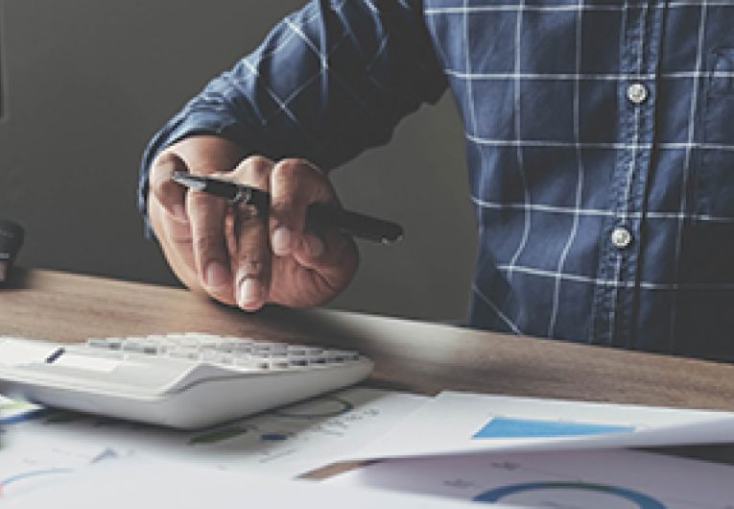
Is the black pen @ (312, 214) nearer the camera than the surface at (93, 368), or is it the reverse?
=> the surface at (93, 368)
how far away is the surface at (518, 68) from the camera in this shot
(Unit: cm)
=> The camera is 93.9 cm from the surface at (518, 68).
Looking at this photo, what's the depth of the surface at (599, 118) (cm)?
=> Looks like 90.4 cm.
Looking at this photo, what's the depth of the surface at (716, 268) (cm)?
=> It's about 87.5 cm away.
